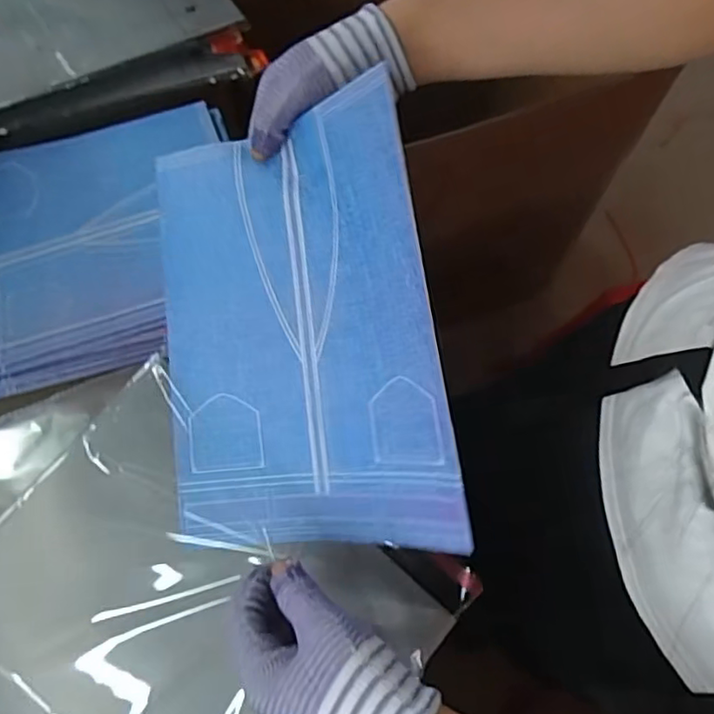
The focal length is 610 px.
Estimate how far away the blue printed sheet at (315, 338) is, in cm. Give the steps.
Opposite edges: (377, 65), (465, 554)
True size ~ 32.3 cm
Size in the image = sqrt((465 - 377)**2 + (554 - 65)**2) = 497 px
Depth = focal length * true size / size in the image = 610 * 32.3 / 497 = 39.6 cm
